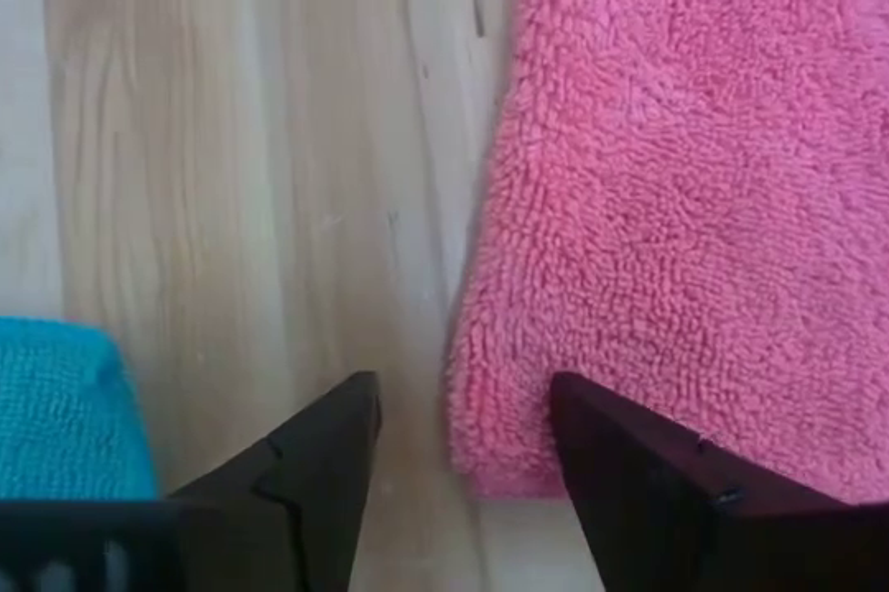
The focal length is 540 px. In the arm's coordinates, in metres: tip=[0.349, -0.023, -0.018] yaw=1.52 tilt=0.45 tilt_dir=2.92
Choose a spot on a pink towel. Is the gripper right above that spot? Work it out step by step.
Pink towel: pixel (703, 270)
Where the gripper would land: (462, 390)
Error right in the image: about 0.050 m
Error up in the image: about 0.025 m
Image right, in the arm's axes = (cos(yaw), sin(yaw)) = (cos(1.52), sin(1.52)) = (0.051, 0.999)
Image up, in the arm's axes = (-sin(yaw), cos(yaw)) = (-0.999, 0.051)
Move = error right * image right + error up * image up = 0.050 * (0.051, 0.999) + 0.025 * (-0.999, 0.051) = (-0.022, 0.051) m
Goal = tip + move = (0.349, -0.023) + (-0.022, 0.051) = (0.327, 0.028) m
Distance to move = sqrt((-0.022)^2 + 0.051^2) = 0.056 m
Lined up (within 0.02 m)? 0.056 >= 0.02, so no
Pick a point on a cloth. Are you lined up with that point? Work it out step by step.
Cloth: pixel (12, 426)
Where the gripper would land: (462, 390)
Error right in the image: about -0.080 m
Error up in the image: about -0.005 m
Image right, in the arm's axes = (cos(yaw), sin(yaw)) = (cos(1.52), sin(1.52)) = (0.051, 0.999)
Image up, in the arm's axes = (-sin(yaw), cos(yaw)) = (-0.999, 0.051)
Move = error right * image right + error up * image up = -0.080 * (0.051, 0.999) + (-0.005) * (-0.999, 0.051) = (0.001, -0.080) m
Goal = tip + move = (0.349, -0.023) + (0.001, -0.080) = (0.350, -0.103) m
Distance to move = sqrt(0.001^2 + (-0.080)^2) = 0.080 m
Lined up (within 0.02 m)? 0.080 >= 0.02, so no
